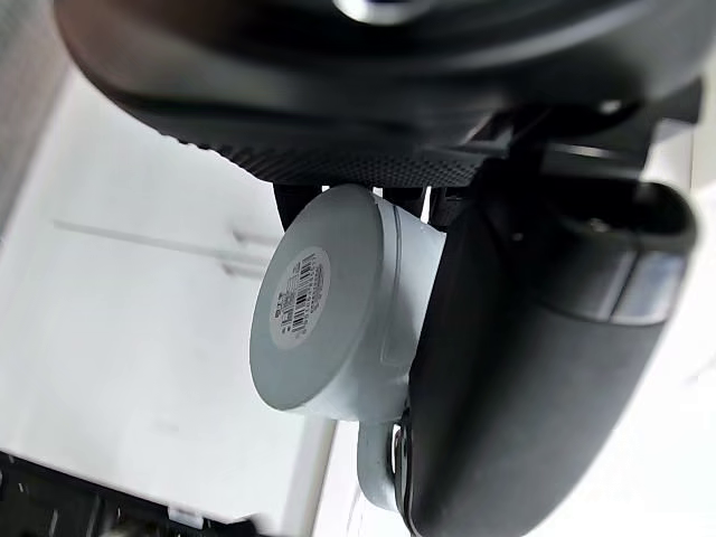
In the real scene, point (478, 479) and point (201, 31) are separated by 0.071m, point to point.
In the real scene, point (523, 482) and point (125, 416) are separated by 0.671m, point to point.
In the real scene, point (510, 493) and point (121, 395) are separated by 0.671m, point to point.
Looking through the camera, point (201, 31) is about 0.038m away.
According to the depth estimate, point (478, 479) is 0.053m from the camera.
